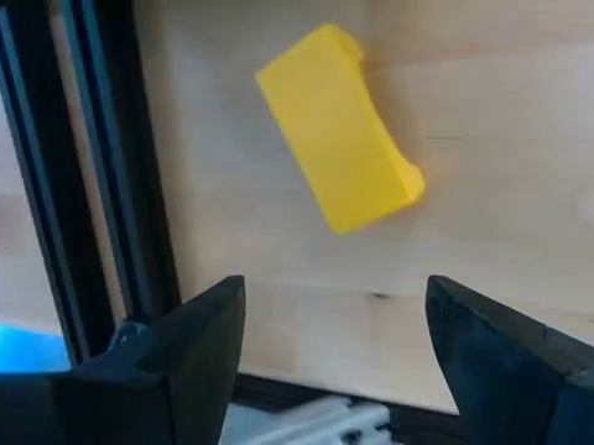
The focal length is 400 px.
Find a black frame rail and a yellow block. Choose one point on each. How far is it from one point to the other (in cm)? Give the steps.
Black frame rail: at (102, 186), depth: about 19.2 cm
Yellow block: at (337, 130), depth: about 13.1 cm
Gap across the image: about 10.9 cm
Depth gap = 19.2 - 13.1 = 6.1 cm
Total distance = sqrt(gap across the image^2 + depth gap^2) = sqrt(10.9^2 + 6.1^2) = 12.5 cm
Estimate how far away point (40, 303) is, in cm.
26.2
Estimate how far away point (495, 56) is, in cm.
13.0
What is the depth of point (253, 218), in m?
0.186
